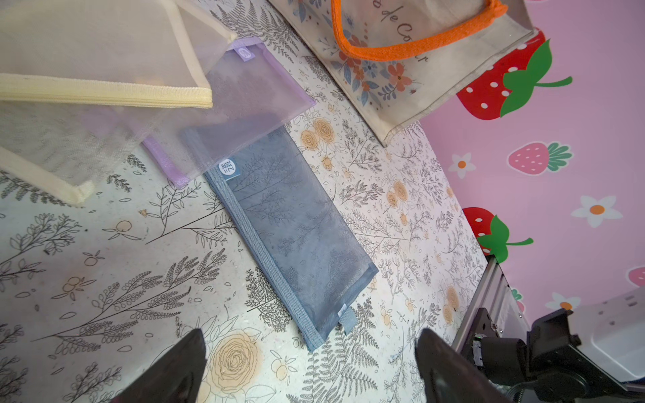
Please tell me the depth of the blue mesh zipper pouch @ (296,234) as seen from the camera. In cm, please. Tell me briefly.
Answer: The blue mesh zipper pouch @ (296,234) sits about 24.7 cm away.
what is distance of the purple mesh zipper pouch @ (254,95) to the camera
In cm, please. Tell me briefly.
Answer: The depth is 27.4 cm.
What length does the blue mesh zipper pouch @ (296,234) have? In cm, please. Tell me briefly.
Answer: Best guess, 21.8 cm.
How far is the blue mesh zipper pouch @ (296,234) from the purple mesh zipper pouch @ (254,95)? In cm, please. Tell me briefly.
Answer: 16.7 cm or so.
